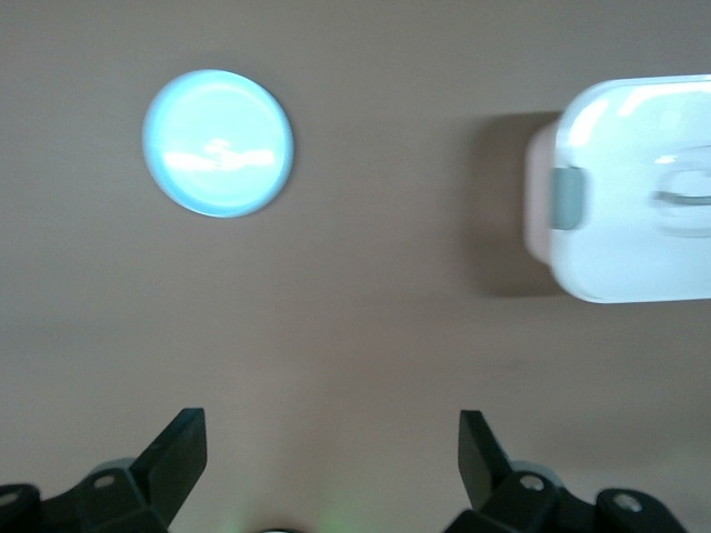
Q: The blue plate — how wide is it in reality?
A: 19.7 centimetres.
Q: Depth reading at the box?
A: 45.4 centimetres.
